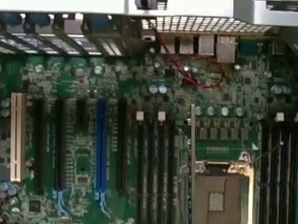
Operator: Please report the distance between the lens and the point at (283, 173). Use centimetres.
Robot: 37.5cm
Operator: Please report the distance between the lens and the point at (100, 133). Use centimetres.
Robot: 37.2cm
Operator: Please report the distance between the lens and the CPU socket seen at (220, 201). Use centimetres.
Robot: 37.7cm
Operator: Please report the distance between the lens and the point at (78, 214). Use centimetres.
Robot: 38.0cm
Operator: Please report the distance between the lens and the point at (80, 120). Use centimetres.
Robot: 37.6cm
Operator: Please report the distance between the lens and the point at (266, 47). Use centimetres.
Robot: 37.3cm
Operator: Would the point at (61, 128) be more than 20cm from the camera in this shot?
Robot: yes
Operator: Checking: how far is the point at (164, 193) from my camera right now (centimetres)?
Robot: 37.8cm
